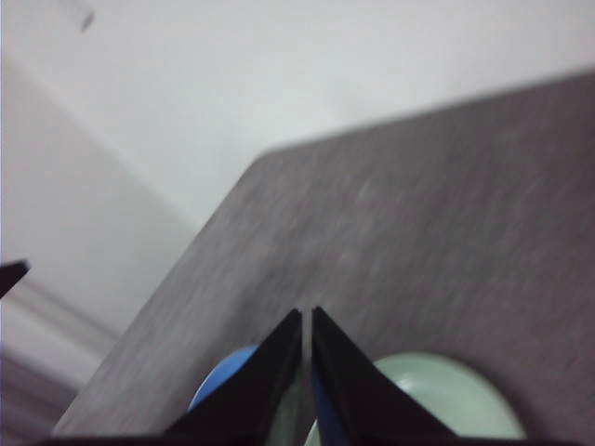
(1) Check whether the point at (310,268) lies at a greater depth than the point at (328,99). Reply YES or NO.
Solution: NO.
(2) Give me the range from the camera to the point at (339,410). In mm, please.
Solution: ~78 mm.
(3) For this image, determine the depth of the point at (432,244). In mm, please.
Solution: ~518 mm.
(4) Roughly how far is the point at (310,268) from the point at (174,319) in the actual scene in mm?
Solution: ~293 mm.
